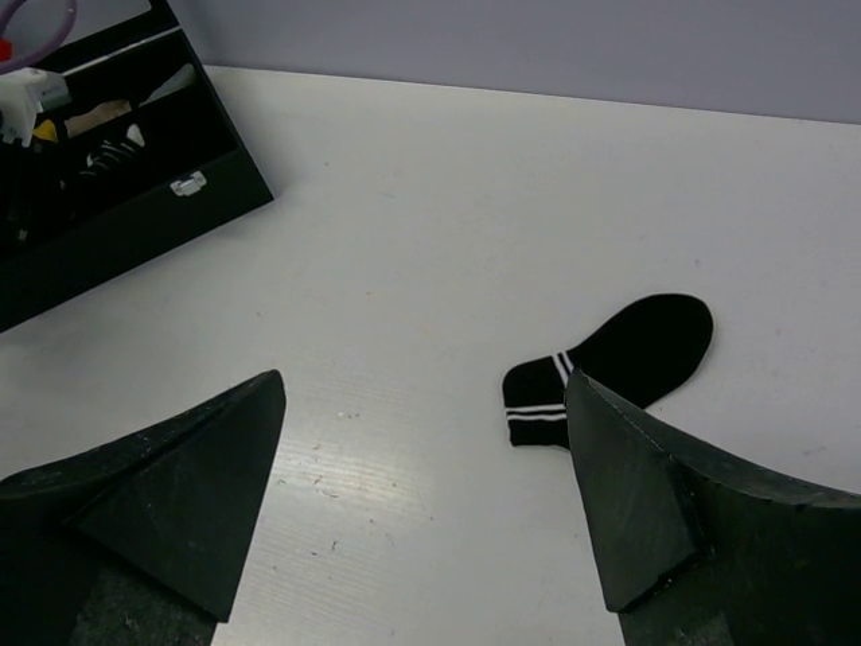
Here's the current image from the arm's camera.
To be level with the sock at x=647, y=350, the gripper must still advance 0.181 meters.
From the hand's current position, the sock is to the right.
